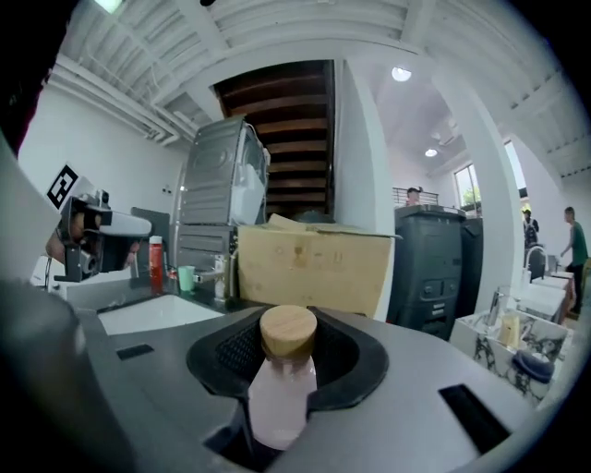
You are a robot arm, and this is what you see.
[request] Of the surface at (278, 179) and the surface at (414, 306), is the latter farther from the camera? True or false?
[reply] False.
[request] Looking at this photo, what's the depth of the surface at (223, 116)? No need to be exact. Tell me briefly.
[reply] The range from the camera to the surface at (223, 116) is 132cm.
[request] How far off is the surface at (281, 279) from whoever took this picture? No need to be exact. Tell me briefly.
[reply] Seen from the camera, the surface at (281, 279) lies at a depth of 45cm.
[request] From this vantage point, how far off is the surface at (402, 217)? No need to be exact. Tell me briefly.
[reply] From where the picture was taken, the surface at (402, 217) is about 73cm away.
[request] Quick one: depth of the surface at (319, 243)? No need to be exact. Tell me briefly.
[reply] The surface at (319, 243) sits 41cm from the camera.
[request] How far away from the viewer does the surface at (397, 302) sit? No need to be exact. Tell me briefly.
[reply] The estimated depth of the surface at (397, 302) from the camera is 70cm.
